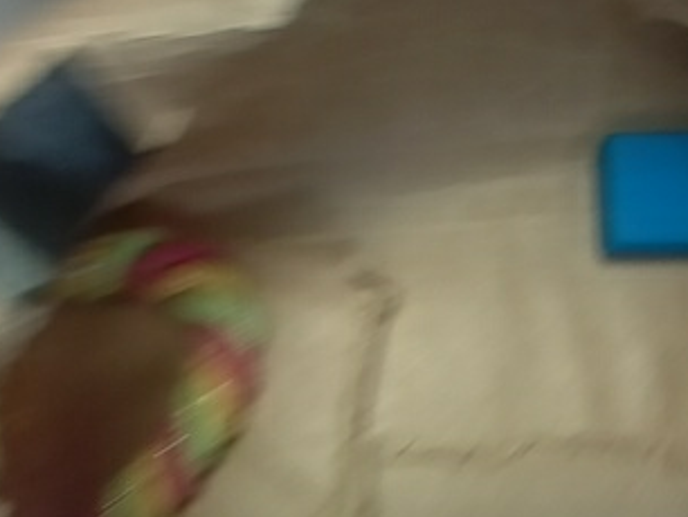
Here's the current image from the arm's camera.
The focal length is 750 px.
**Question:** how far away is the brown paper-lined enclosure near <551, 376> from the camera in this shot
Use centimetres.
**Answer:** approx. 18.8 centimetres

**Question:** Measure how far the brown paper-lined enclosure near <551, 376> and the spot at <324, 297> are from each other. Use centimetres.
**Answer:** approx. 6.1 centimetres

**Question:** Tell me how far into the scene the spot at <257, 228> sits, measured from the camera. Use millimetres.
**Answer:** approx. 198 millimetres

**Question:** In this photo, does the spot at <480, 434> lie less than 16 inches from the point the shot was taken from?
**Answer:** yes

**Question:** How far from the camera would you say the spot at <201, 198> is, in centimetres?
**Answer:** approx. 19.7 centimetres

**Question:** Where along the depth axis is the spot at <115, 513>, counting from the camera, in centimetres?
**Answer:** approx. 17.7 centimetres

